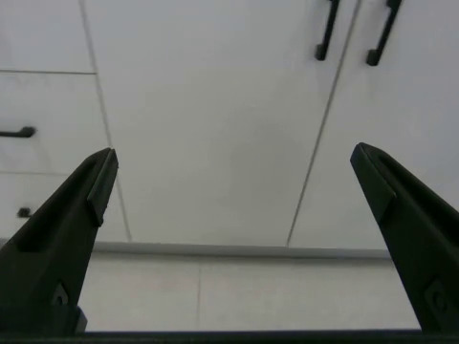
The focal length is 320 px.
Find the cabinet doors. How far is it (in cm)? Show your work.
Location: (206, 124)
Endpoints: (109, 122), (319, 122)
Span in pixels = 319 - 109 = 210 px
Actual span ~ 38.3 cm
Distance = focal length * actual span / span in pixels = 320 * 38.3 / 210 = 58.4 cm
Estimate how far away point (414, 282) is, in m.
0.094
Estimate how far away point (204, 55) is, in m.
0.501
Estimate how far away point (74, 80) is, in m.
0.529
